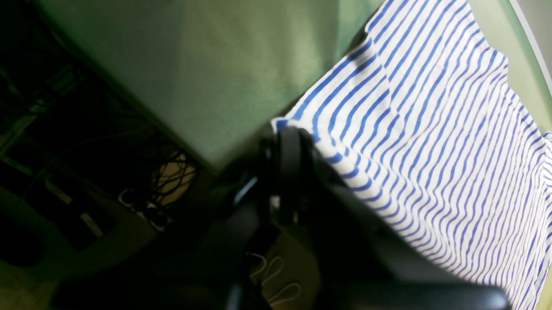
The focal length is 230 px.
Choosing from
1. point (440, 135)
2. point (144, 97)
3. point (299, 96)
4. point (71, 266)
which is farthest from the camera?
point (71, 266)

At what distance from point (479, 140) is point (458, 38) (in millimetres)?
173

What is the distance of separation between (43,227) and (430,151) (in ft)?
3.74

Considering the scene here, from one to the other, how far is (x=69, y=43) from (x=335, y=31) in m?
0.26

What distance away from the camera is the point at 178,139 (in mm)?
203

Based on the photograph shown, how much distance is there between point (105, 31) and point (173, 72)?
0.06 meters

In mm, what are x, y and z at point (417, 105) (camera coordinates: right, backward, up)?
(195, -332, 74)

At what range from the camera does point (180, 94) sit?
20.6cm

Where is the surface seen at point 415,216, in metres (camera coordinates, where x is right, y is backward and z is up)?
(0.173, -0.300, -0.076)

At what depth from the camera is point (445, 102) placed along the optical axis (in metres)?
0.36

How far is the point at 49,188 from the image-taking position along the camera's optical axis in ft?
2.43

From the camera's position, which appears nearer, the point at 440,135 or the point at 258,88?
the point at 258,88

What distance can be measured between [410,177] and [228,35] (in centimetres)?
28.2

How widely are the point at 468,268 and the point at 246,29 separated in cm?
46.7

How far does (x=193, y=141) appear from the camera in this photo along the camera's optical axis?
0.21 m

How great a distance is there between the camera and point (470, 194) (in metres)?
0.37

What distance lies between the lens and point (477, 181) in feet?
1.25

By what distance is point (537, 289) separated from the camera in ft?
1.50

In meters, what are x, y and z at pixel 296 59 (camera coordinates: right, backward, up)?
(0.017, -0.258, 0.108)

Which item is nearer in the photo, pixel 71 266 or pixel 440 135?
pixel 440 135

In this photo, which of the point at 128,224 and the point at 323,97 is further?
the point at 128,224

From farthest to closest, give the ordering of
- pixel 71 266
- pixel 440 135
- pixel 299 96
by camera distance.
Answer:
pixel 71 266, pixel 440 135, pixel 299 96

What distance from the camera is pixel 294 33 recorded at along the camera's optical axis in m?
0.26
